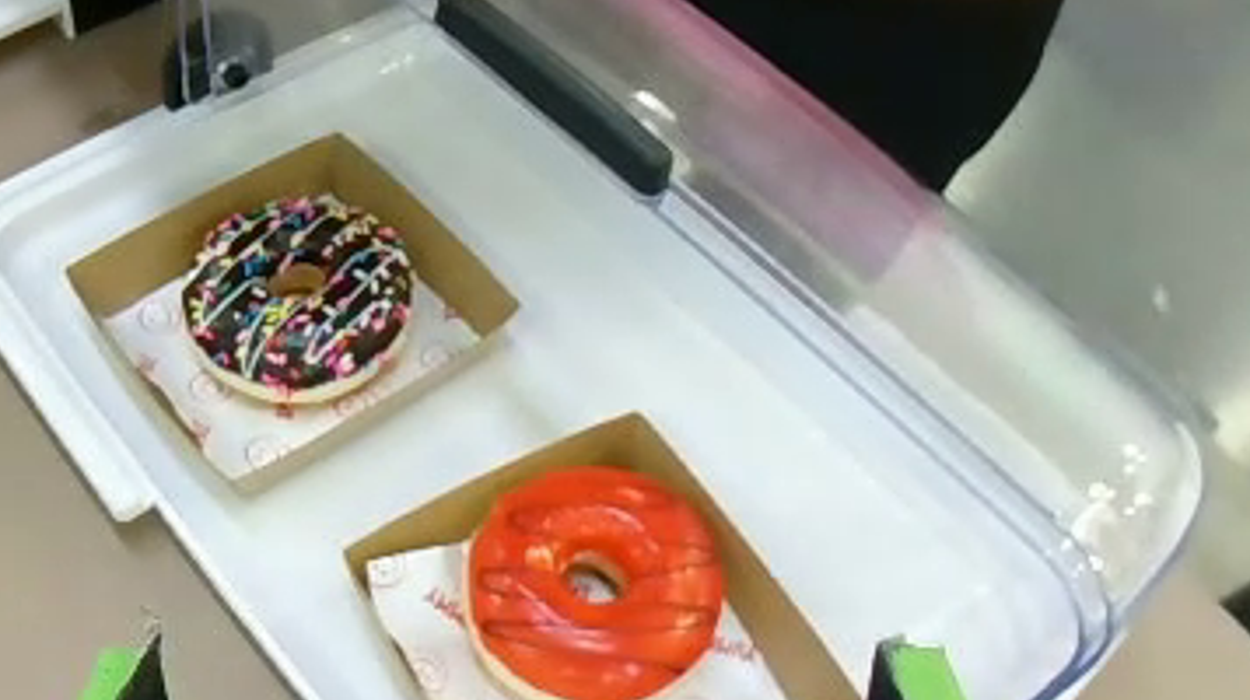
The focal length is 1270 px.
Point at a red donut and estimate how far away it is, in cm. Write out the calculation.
Position in the image: (596, 575)
Edges: (467, 588), (723, 588)
Size in the image = 723 − 467 = 256 px
Real size ≈ 9.0 cm
Distance = focal length × real size ÷ size in the image = 1270 × 9.0 ÷ 256 = 44.6 cm
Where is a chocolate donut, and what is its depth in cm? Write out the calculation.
Position in the image: (299, 288)
Edges: (183, 297), (411, 297)
Size in the image = 411 − 183 = 228 px
Real size ≈ 9.2 cm
Distance = focal length × real size ÷ size in the image = 1270 × 9.2 ÷ 228 = 51.2 cm
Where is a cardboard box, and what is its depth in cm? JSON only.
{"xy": [152, 253], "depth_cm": 52.4}
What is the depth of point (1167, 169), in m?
2.07
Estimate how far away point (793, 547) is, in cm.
48.3
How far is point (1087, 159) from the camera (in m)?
2.06
